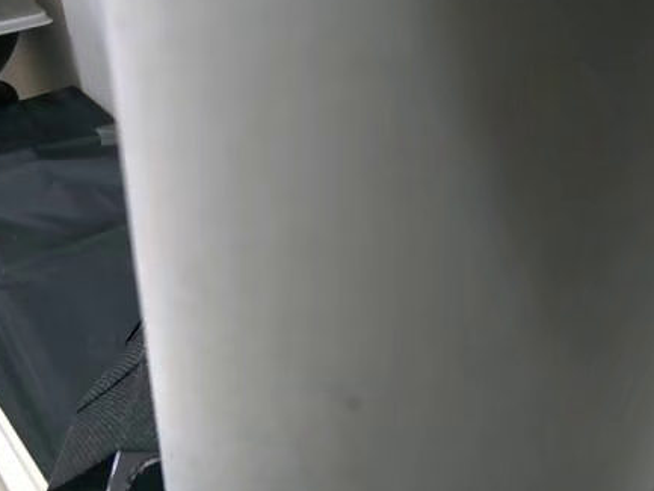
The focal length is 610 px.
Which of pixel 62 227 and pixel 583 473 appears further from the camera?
pixel 62 227

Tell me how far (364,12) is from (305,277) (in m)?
0.021

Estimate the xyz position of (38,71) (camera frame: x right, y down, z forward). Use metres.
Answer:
(-0.390, -0.235, 0.783)

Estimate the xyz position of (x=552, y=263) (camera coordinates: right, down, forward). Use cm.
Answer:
(1.7, 0.1, 5.0)

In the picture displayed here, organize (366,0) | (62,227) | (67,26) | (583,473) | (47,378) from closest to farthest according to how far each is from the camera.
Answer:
(366,0) → (583,473) → (47,378) → (62,227) → (67,26)

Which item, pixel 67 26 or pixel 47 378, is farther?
pixel 67 26

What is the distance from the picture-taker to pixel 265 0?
0.039 meters

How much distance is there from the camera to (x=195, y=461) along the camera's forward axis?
62 mm

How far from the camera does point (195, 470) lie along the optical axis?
0.205 feet

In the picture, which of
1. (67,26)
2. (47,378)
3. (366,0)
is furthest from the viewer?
(67,26)

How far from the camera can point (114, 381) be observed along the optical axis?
0.236 feet

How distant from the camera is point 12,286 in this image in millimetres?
422

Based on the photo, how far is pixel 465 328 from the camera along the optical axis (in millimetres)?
51

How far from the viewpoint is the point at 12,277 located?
0.431 metres

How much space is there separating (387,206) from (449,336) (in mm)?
13

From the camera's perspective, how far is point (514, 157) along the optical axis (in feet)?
0.147

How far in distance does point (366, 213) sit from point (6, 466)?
11.69 inches

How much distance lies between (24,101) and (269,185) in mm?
776

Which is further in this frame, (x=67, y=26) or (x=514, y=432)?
(x=67, y=26)

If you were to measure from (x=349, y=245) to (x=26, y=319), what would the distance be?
15.99 inches

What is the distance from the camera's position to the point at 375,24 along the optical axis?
1.54 inches

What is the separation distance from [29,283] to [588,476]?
43.3 cm

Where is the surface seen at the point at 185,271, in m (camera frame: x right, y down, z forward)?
(-0.012, 0.002, 0.051)
